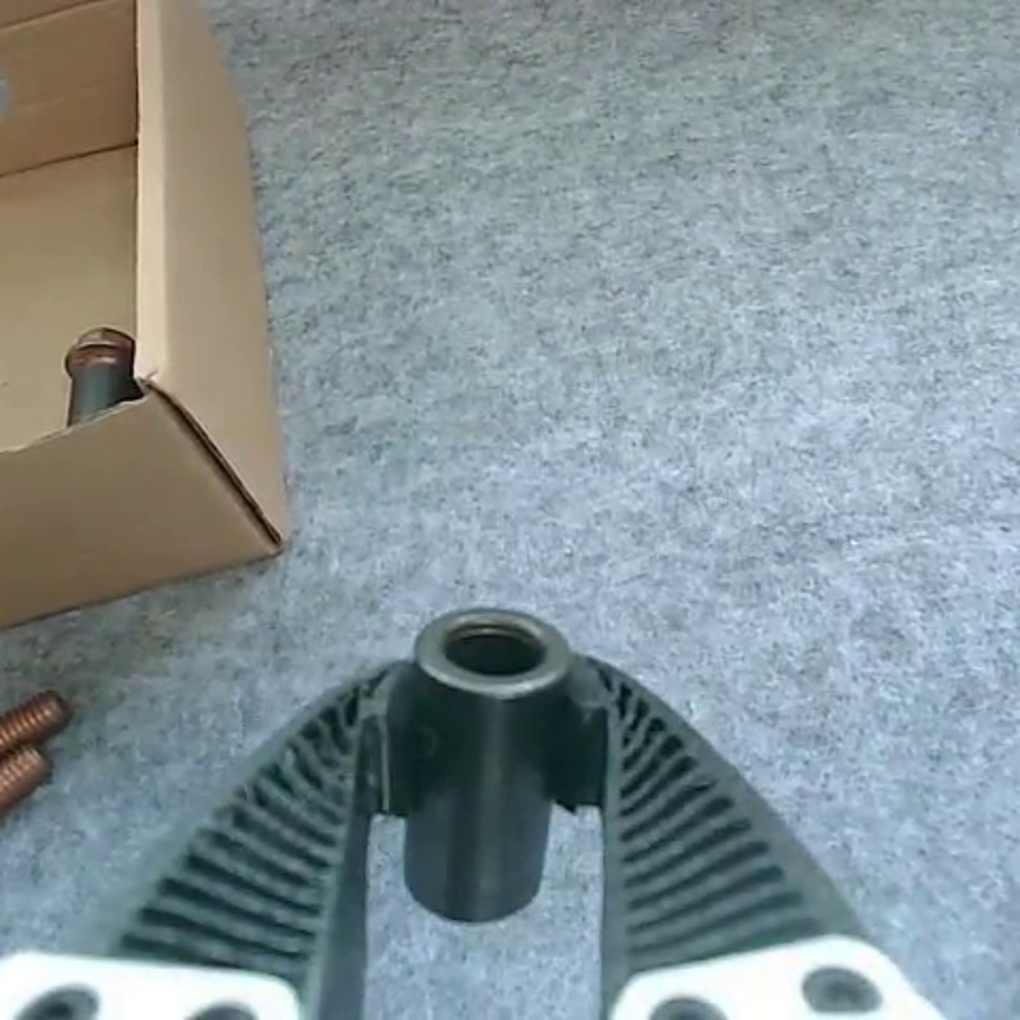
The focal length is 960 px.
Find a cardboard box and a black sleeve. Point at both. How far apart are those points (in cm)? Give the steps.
Cardboard box: at (177, 457), depth ≈ 19.4 cm
Black sleeve: at (483, 819), depth ≈ 11.6 cm
Offset across the image ≈ 8.5 cm
Depth offset = 19.4 - 11.6 = 7.8 cm
Total distance = √(offset across the image² + depth offset²) = √(8.5² + 7.8²) = 11.5 cm
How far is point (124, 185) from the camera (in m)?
0.31
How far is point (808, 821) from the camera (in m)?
0.19
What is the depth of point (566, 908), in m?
0.19
